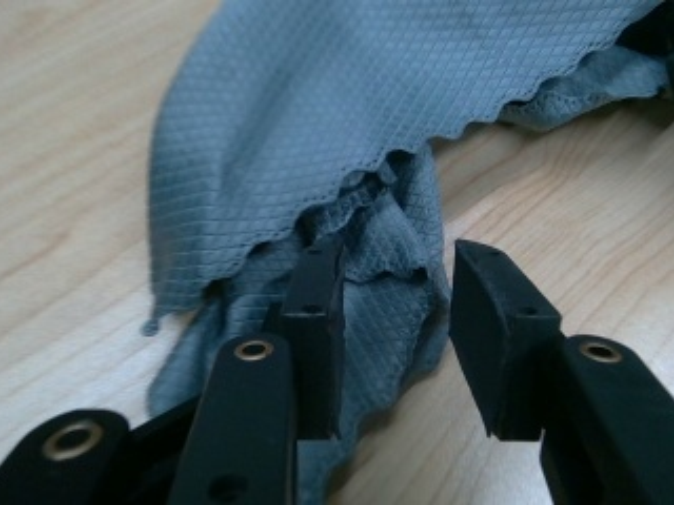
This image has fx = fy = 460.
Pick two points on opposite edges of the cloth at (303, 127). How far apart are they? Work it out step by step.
True size ≈ 7.2 cm
Endpoints: (196, 42), (441, 238)
Size in the image = √((441 − 196)² + (238 − 42)²) = 314 px
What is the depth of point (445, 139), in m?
0.151
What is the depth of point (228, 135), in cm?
10.0
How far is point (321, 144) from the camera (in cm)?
11.9
